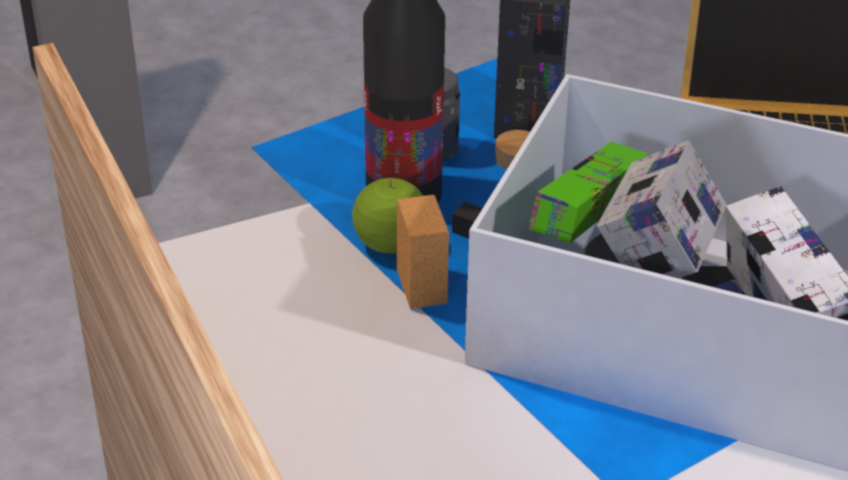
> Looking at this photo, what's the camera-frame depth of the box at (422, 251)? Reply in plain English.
The distance between the lens and the box at (422, 251) is 1.53 m.
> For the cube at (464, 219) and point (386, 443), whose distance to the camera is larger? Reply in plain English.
Of the pair the cube at (464, 219) and point (386, 443), the one farther out is the cube at (464, 219).
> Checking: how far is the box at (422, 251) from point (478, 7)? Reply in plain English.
Straight-line distance, the box at (422, 251) to point (478, 7): 2.35 m.
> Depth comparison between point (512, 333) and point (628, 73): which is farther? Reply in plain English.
Of point (512, 333) and point (628, 73), the camera is farther from point (628, 73).
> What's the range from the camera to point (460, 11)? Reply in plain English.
The range from the camera to point (460, 11) is 3.78 m.
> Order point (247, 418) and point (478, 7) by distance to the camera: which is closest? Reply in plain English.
Between point (478, 7) and point (247, 418), the nearer to the camera turns out to be point (247, 418).
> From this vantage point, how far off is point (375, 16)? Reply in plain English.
The camera sees point (375, 16) at a depth of 1.57 m.
